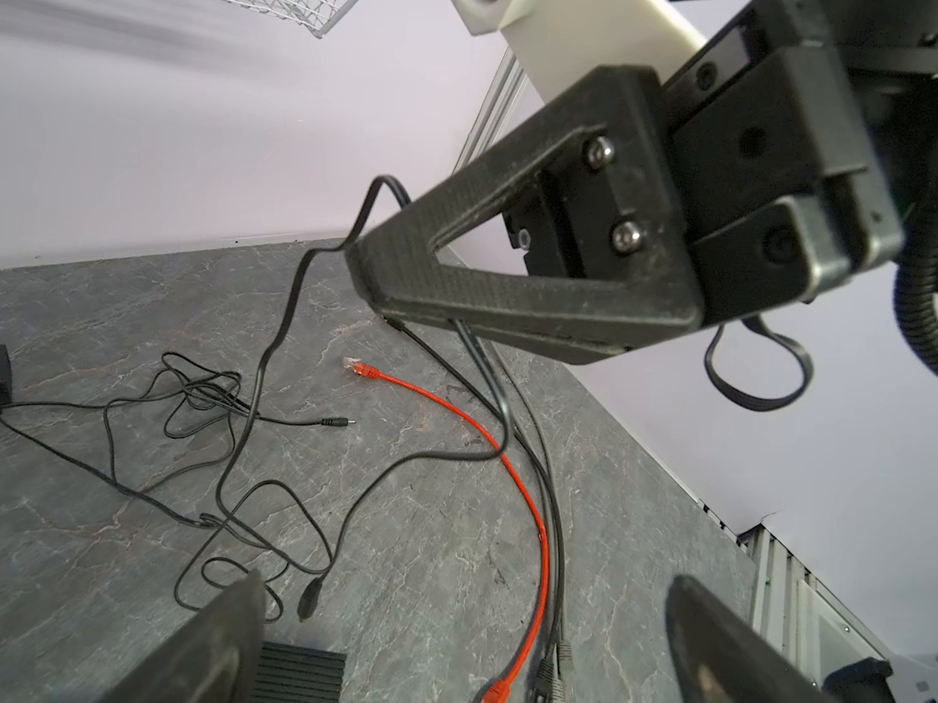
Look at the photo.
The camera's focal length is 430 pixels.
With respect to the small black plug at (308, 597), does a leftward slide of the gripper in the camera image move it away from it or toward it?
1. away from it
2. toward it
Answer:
2
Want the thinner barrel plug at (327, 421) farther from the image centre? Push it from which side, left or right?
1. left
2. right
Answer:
2
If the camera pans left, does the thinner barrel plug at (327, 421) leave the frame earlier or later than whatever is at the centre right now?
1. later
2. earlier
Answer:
1
